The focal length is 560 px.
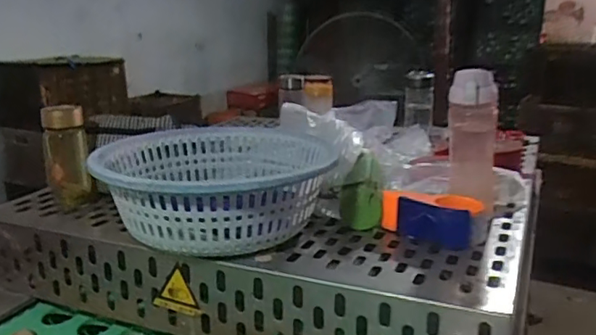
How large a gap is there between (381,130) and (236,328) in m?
0.596

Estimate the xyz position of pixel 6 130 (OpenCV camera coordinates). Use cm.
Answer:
(-131.2, -16.8, 252.2)

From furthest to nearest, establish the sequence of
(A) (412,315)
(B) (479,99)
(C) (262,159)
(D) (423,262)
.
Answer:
(C) (262,159)
(B) (479,99)
(D) (423,262)
(A) (412,315)

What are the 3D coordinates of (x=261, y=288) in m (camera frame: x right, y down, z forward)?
(-0.051, 0.170, 0.786)

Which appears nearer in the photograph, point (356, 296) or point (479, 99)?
point (356, 296)

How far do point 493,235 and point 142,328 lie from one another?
1.934 feet

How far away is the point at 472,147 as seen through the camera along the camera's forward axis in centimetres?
95.0

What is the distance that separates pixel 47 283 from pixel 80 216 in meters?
0.130

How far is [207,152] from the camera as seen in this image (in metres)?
1.090

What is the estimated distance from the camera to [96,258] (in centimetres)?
92.3

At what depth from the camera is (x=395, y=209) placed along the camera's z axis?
88.9cm

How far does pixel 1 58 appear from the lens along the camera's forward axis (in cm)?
245.4

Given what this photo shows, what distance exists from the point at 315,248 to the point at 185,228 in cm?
19.8

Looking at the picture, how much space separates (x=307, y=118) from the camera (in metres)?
1.124

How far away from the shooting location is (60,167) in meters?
1.046

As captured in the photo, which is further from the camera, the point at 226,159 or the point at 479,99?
the point at 226,159

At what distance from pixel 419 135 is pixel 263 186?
63.1 cm

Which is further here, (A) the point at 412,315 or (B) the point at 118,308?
(B) the point at 118,308

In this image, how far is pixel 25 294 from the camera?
3.397 ft

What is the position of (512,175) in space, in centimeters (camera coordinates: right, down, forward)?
(39.3, 1.5, 102.7)

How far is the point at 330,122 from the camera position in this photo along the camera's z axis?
3.564 ft

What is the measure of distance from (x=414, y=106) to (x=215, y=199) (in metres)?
0.904

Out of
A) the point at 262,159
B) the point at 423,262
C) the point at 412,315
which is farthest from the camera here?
the point at 262,159
